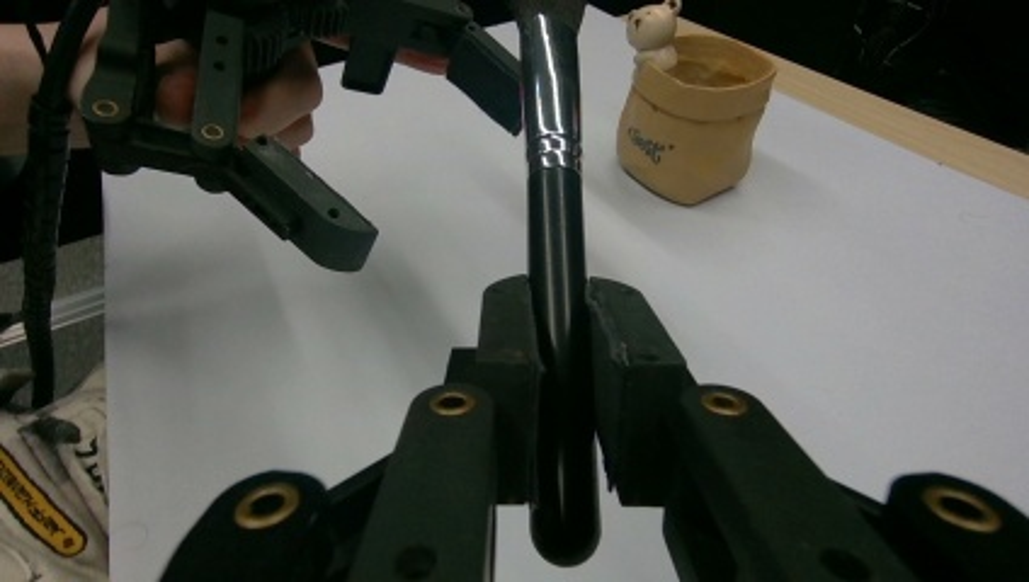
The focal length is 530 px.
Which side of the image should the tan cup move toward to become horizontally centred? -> left
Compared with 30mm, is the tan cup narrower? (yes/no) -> no
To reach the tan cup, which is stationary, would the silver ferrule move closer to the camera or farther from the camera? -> farther
